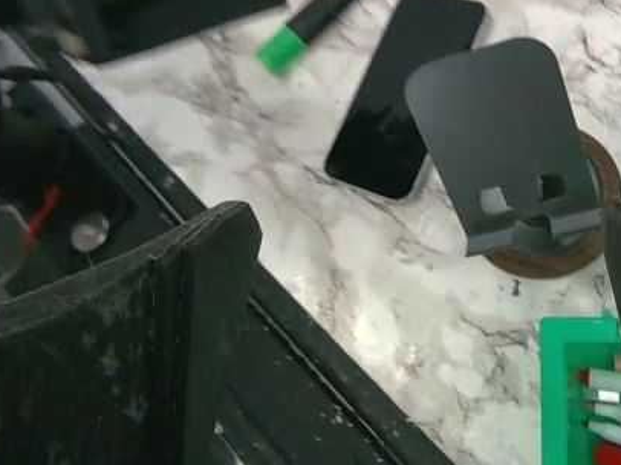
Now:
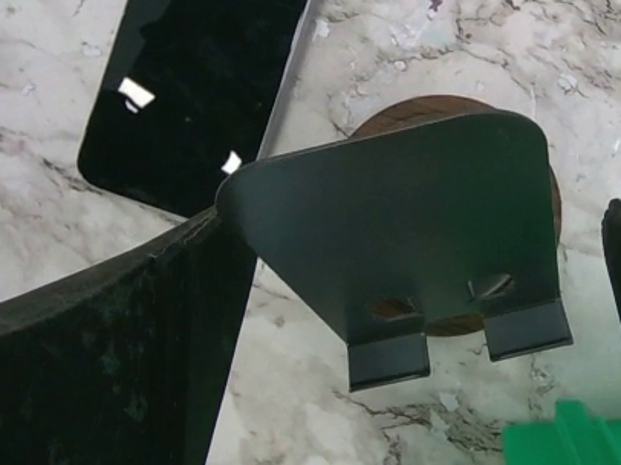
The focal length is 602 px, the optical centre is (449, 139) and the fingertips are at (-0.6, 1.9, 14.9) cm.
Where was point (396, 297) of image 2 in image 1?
[495, 193]
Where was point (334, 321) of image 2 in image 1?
[460, 212]
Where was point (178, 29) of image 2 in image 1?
[389, 90]
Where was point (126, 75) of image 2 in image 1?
[358, 115]
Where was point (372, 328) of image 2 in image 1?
[482, 219]
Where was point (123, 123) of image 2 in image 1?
[352, 141]
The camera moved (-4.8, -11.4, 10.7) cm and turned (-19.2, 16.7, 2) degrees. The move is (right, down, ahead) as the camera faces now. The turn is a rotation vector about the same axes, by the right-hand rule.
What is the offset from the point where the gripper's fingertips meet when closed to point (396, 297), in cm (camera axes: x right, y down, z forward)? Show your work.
In image 1: (495, 193)
Lens distortion: small
With the camera's turn undone = (495, 193) rotated by (19.2, -16.7, -2) degrees = (313, -13)
Parallax in y = -13 - 297 = -310 px
Pixels from centre = -13 - 139 = -152 px
Depth = (focal length * move down - pixels from centre * move ahead) / parallax = (602 * (-11.4) - (-152) * 10.7) / (-310) = (-6862.8 - (-1626.4)) / (-310) = -5236.4 / (-310) = 16.9 cm
Right of the camera = (x - centre x) * depth / focal length = (396 - 449) * 16.9 / 602 = -1.5 cm
Down from the camera = (y - centre y) * depth / focal length = (297 - 139) * 16.9 / 602 = 4.4 cm
Offset = (right, down, depth) - fingertips = (-1.5, 4.4, 16.9) - (-0.6, 1.9, 14.9) = (-0.9, 2.5, 2.0) cm
Between the fingers? no
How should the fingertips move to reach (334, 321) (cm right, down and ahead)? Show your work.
In image 1: (460, 212)
Lens distortion: small
With the camera's turn undone = (460, 212) rotated by (19.2, -16.7, -2) degrees = (276, 8)
Parallax in y = 8 - 321 = -313 px
Pixels from centre = 8 - 139 = -131 px
Depth = (focal length * move down - pixels from centre * move ahead) / parallax = (602 * (-11.4) - (-131) * 10.7) / (-313) = (-6862.8 - (-1401.7)) / (-313) = -5461.1 / (-313) = 17.4 cm
Right of the camera = (x - centre x) * depth / focal length = (334 - 449) * 17.4 / 602 = -3.3 cm
Down from the camera = (y - centre y) * depth / focal length = (321 - 139) * 17.4 / 602 = 5.3 cm
Offset = (right, down, depth) - fingertips = (-3.3, 5.3, 17.4) - (-0.6, 1.9, 14.9) = (-2.7, 3.4, 2.5) cm
Between the fingers? no
